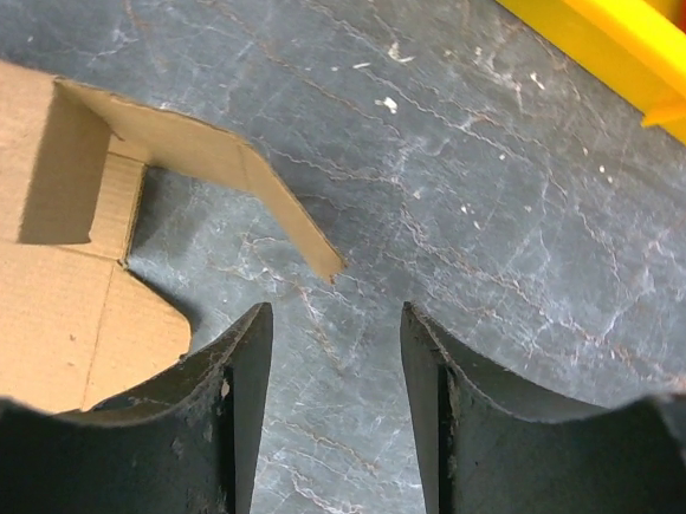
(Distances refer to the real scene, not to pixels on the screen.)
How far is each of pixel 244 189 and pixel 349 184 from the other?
5.1 cm

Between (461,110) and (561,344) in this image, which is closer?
(461,110)

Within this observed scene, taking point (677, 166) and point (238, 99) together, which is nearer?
point (238, 99)

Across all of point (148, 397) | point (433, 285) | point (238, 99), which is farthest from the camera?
point (433, 285)

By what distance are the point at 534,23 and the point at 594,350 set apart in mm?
174

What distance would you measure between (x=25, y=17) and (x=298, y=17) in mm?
123

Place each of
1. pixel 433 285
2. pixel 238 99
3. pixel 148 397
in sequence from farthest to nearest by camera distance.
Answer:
pixel 433 285
pixel 238 99
pixel 148 397

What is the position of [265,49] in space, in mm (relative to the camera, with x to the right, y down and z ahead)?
(-37, -98, 218)

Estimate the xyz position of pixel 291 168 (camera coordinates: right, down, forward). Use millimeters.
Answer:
(-25, -43, 226)

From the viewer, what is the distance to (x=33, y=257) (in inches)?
8.52

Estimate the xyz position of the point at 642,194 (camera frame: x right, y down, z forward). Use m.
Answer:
(0.161, -0.034, 0.246)

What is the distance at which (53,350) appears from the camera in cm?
22.2

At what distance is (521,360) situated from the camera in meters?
0.250

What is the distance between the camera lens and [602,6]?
0.169m

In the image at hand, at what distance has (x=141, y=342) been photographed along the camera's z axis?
22.2 centimetres

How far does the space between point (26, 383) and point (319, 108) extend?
196 mm

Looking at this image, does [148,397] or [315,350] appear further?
[315,350]

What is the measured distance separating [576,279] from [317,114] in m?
0.162

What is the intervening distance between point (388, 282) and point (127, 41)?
0.169m

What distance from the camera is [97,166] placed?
162mm

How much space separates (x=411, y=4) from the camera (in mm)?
222

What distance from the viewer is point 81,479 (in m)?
0.046

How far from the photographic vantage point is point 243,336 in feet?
0.376
